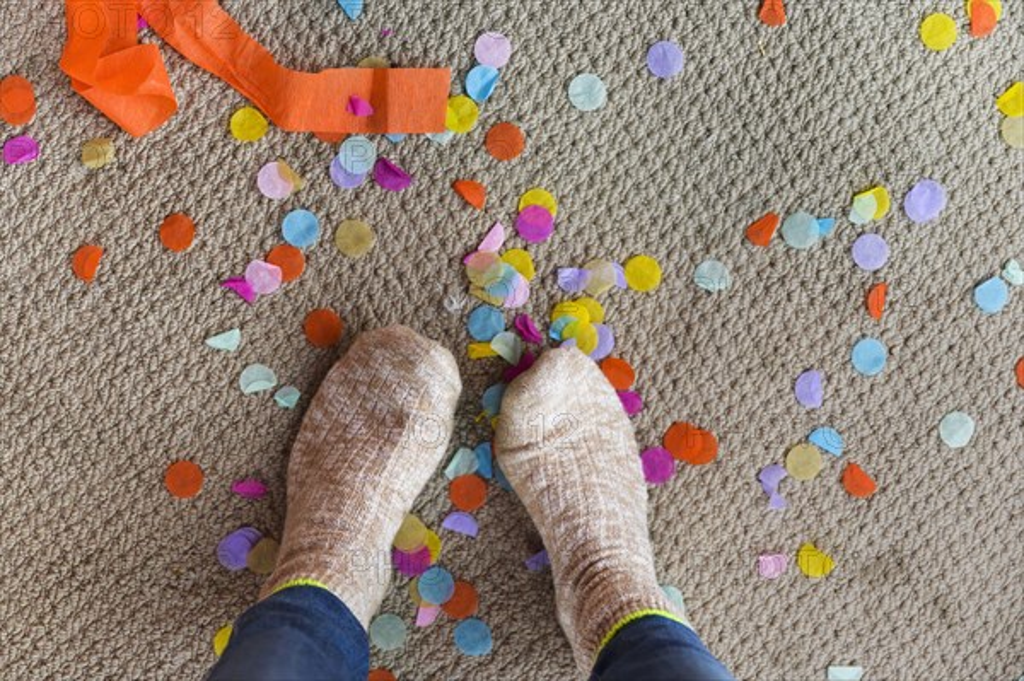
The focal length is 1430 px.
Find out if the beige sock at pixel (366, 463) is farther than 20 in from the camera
yes
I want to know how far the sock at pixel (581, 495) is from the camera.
36 in
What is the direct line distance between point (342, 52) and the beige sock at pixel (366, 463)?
11 in
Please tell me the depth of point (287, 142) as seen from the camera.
37 in
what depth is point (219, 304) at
37 in
